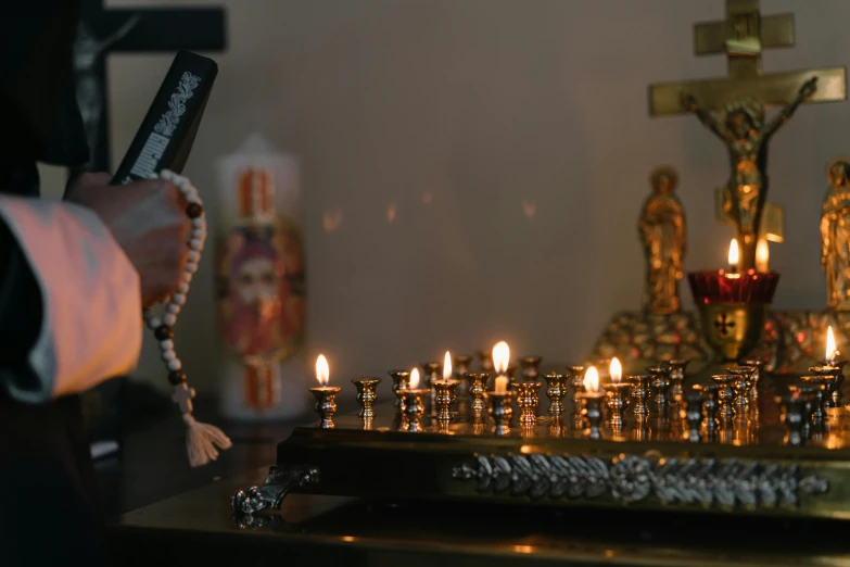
How far does the camera sit from the brass candle holder @ [576, 395]? Tell me briefly.
Answer:
About 3.6 feet.
does the camera sit more than 8 feet from the red votive lamp
Return a boolean.
Answer:
false
Along the viewing direction, how far away is the black book? Tell me briefly.
Answer:
3.3 feet or so.
is the spot at [641, 64] closer than 4 feet to the camera
Return a boolean.
Answer:
false
Quick one: depth of the spot at [664, 105]? Tell me briefly.
Answer:
Around 5.0 feet.
Compared with the spot at [816, 91], is the spot at [457, 218] closer to the camera? Return a boolean.
Answer:
false
Next, the distance between the brass candle holder @ [576, 395] and the red votive lamp @ [733, 305]. Tell me briefly.
Answer:
The distance is about 0.8 feet.
